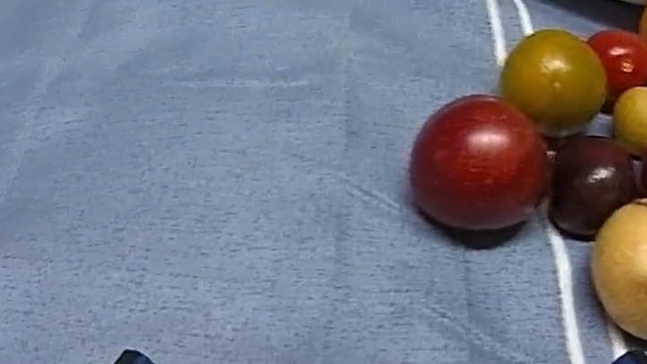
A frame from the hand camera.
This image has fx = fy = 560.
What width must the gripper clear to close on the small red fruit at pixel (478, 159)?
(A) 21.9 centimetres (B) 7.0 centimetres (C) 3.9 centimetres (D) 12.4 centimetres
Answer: (C)
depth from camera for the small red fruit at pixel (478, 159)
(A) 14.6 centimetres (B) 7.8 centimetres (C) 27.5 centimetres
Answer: (A)
